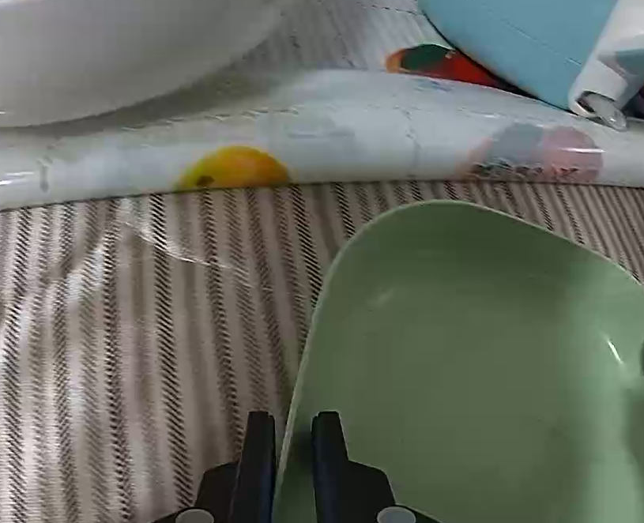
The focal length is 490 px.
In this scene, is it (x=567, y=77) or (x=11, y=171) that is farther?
(x=567, y=77)

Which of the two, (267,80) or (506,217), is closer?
(506,217)

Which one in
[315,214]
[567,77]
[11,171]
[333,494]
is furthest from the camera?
[567,77]

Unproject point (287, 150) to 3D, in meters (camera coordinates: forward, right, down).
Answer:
(0.153, -0.011, -0.036)

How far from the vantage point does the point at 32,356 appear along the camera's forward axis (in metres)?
0.12

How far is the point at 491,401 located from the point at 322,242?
0.08 metres

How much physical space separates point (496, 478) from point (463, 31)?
209 millimetres

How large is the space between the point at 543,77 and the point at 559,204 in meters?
0.07

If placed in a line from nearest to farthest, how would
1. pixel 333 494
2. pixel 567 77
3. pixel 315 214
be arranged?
pixel 333 494 < pixel 315 214 < pixel 567 77

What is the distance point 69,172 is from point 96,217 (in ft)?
0.06

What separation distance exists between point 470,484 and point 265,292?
0.287 ft

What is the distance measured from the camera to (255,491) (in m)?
0.08

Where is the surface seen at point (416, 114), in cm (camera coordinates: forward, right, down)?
(17.0, 3.4, -5.4)

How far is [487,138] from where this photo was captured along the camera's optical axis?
0.17 m

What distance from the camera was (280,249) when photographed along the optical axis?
0.515 ft

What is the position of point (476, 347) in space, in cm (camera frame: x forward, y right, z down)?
(15.4, 5.1, 2.8)

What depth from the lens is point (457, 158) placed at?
0.565ft

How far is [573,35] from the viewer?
0.622 feet

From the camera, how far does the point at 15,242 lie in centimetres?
13.6

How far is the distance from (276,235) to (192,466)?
0.255ft

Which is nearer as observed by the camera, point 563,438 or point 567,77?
point 563,438

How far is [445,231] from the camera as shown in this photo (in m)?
0.15

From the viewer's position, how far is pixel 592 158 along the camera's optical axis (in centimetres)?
19.1
